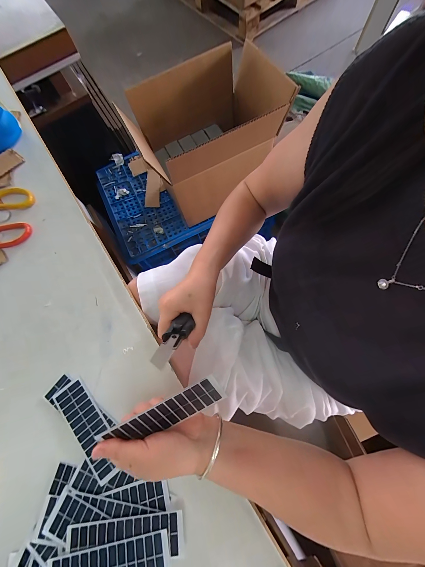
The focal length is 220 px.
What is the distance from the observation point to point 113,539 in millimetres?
257

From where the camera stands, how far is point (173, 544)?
0.26 m

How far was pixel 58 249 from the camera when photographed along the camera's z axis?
388 mm

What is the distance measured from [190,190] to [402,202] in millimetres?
585

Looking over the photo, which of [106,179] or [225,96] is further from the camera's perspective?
[106,179]

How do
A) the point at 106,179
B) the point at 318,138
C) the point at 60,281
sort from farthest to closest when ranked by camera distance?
the point at 106,179 → the point at 60,281 → the point at 318,138

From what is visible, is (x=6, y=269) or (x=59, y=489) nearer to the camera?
(x=59, y=489)

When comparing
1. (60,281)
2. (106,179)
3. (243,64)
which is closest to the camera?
(60,281)

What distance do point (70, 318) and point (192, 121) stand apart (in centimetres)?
73.5

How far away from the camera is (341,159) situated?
0.21 meters

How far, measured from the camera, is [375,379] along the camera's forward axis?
208 millimetres

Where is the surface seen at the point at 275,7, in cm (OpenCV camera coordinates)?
(43.8, -191.1, 152.9)

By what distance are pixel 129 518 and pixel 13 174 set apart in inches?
23.22

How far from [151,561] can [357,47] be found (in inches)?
83.72

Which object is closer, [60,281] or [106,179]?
[60,281]

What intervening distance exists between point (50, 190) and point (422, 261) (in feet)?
1.85

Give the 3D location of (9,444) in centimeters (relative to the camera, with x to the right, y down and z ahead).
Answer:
(-28.3, 22.3, 30.7)

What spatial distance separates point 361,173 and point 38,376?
472mm

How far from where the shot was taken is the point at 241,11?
1.47 metres

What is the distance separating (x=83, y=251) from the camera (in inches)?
15.21

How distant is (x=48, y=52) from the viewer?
543mm

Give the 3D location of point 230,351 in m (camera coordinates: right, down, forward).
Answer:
(0.029, 0.113, 0.369)

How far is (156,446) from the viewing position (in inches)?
8.88
